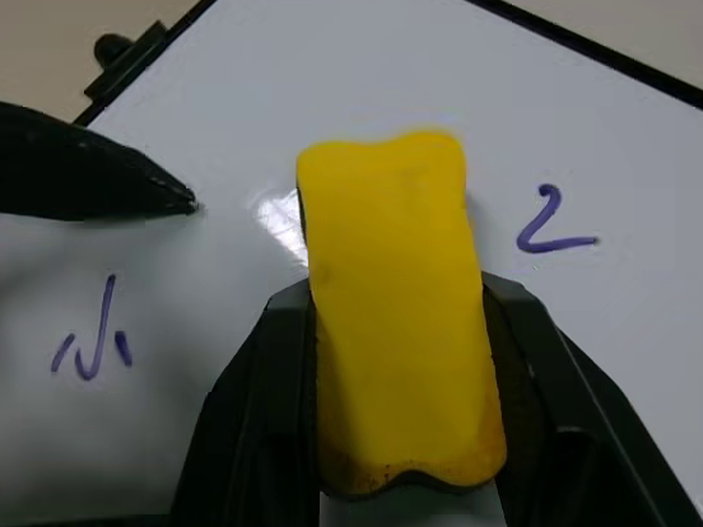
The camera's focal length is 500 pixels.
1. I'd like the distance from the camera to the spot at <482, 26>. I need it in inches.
5.5 in
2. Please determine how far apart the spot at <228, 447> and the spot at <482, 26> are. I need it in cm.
12.9 cm
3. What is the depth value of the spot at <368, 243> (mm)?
92 mm
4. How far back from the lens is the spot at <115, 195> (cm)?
12.1 cm
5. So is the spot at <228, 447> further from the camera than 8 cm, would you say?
No
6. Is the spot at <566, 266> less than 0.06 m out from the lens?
No
